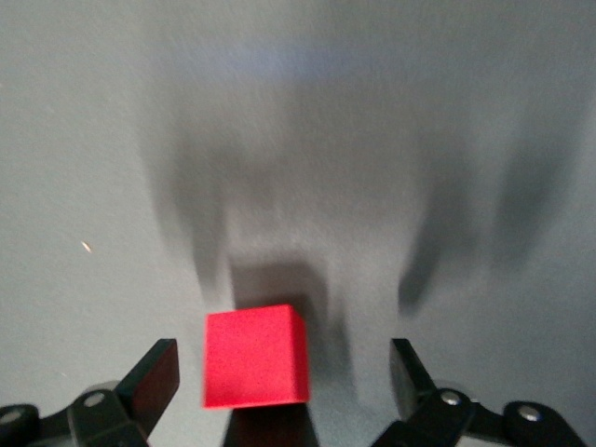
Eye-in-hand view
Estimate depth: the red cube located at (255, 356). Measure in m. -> approx. 0.138m
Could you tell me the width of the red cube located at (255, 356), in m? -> approx. 0.043m
